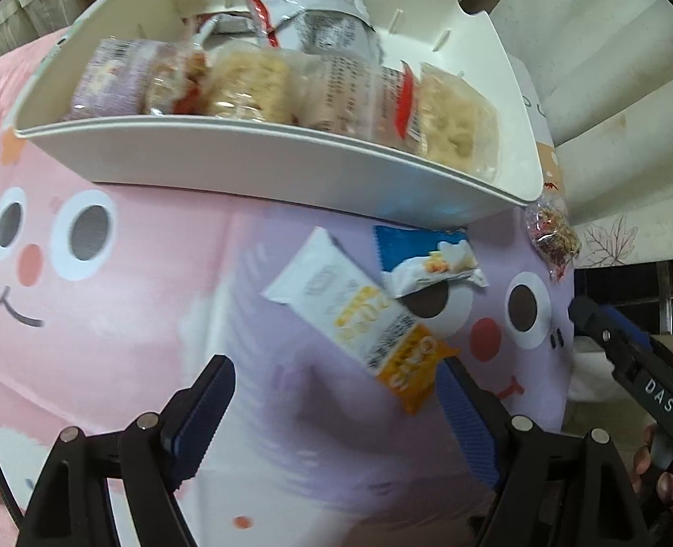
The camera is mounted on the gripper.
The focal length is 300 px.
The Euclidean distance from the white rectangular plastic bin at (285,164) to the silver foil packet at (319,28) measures 15.0cm.
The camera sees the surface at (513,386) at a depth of 21.1cm.
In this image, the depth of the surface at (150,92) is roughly 13.8cm.
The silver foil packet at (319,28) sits 18.3cm from the camera.
